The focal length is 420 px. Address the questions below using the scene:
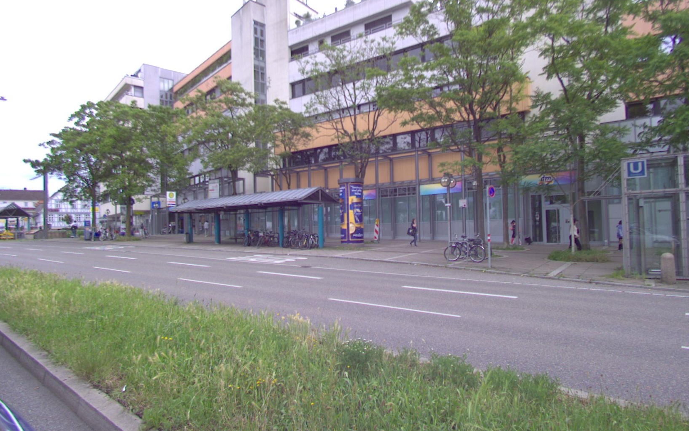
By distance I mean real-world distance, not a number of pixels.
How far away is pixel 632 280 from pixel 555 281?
6.38ft

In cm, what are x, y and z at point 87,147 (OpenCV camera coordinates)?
(-2160, -559, 3572)

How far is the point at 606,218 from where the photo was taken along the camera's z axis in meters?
24.7

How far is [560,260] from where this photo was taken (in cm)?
1738

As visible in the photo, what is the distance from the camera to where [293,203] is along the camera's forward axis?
29127 mm

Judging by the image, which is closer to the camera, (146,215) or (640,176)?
(640,176)

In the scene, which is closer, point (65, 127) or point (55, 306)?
point (55, 306)

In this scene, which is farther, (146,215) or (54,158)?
(146,215)

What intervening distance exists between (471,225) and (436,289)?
20228 millimetres

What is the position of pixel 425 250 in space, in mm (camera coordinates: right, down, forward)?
(4561, 1947, 23632)

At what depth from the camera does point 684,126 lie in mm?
13104

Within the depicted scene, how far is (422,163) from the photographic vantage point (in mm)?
32126

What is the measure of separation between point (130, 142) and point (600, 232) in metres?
43.1

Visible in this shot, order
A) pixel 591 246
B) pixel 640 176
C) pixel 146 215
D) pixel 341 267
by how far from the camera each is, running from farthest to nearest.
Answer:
pixel 146 215, pixel 591 246, pixel 341 267, pixel 640 176

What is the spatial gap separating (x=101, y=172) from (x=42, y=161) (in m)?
5.45

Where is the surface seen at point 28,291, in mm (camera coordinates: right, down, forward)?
(-5020, 1180, 6785)

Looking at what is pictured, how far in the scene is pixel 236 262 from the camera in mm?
20137

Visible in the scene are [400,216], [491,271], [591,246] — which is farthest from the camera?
[400,216]

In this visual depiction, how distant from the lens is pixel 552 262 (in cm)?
1691

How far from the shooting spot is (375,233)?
97.0 feet

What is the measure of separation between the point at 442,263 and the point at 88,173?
122 feet

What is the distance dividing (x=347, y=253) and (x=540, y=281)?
11644 mm

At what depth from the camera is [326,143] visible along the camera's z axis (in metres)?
37.7
